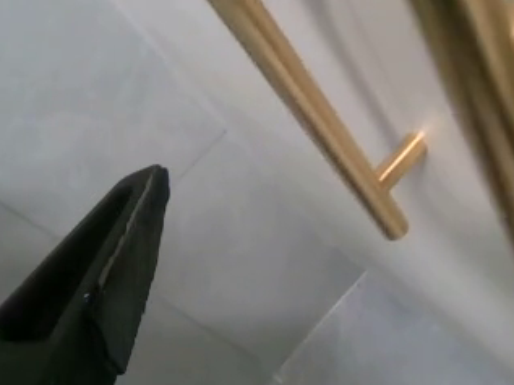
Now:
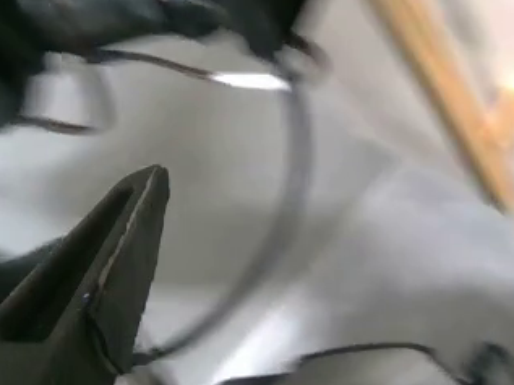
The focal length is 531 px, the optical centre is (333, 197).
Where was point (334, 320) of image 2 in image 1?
out of view
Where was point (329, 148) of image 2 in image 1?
[293, 259]
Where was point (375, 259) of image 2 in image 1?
[340, 376]
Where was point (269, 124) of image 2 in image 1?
[227, 238]
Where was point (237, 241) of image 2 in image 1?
[188, 359]
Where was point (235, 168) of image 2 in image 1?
[188, 284]
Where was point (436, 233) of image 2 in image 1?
[406, 352]
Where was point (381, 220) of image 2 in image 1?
[348, 332]
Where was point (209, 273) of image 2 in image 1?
out of view
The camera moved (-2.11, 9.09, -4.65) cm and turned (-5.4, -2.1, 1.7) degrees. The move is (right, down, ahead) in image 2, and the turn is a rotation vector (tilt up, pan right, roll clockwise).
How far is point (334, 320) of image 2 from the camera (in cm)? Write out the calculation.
In image 1: out of view, so can't triangulate
Estimated depth ≈ 84.2 cm
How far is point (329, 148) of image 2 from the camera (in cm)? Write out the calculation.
In image 1: (293, 259)
Lens distortion: small
With the camera's turn undone = (293, 259) rotated by (5.4, 2.1, -1.7) degrees = (314, 209)
Shift in y = 209 - 148 = 61 px
Pixels from centre = 209 - 197 = 12 px
Depth = (focal length * move down - pixels from centre * move ahead) / shift = (531 * 9.09 - 12 * (-4.65)) / 61 = (4826.79 - (-55.8)) / 61 = 4882.59 / 61 = 80.0 cm
